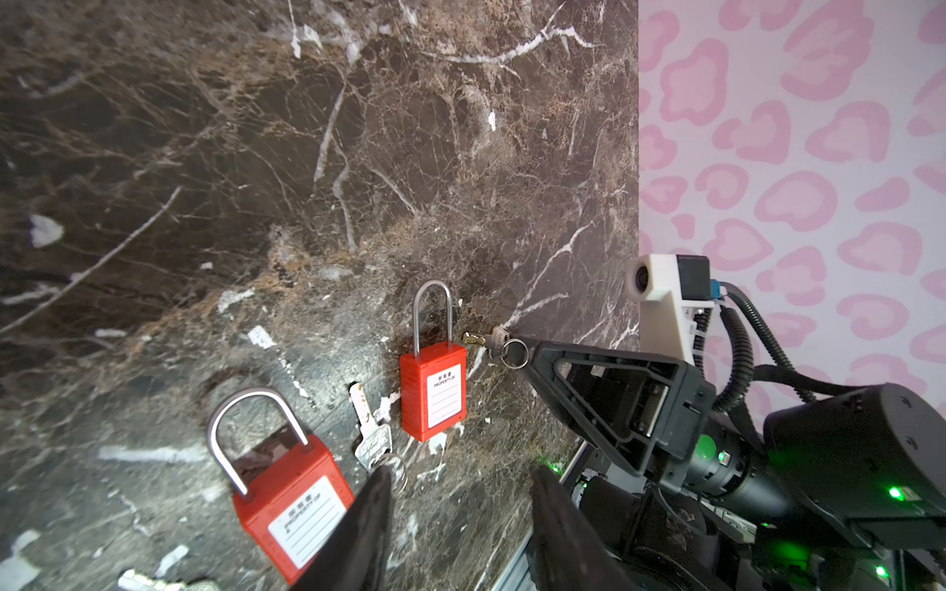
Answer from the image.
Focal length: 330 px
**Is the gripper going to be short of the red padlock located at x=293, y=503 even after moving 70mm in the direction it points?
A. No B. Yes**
A.

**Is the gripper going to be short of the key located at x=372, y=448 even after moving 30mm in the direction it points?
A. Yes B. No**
A.

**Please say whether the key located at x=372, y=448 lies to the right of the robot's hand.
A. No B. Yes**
A.

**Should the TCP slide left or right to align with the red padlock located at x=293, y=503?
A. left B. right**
A.

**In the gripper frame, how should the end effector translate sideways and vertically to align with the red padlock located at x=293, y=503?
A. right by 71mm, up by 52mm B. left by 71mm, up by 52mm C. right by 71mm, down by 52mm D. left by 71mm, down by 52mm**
D.

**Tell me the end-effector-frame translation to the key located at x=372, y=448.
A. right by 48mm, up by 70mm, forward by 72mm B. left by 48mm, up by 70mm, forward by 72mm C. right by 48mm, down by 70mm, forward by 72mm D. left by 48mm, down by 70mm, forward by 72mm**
D.

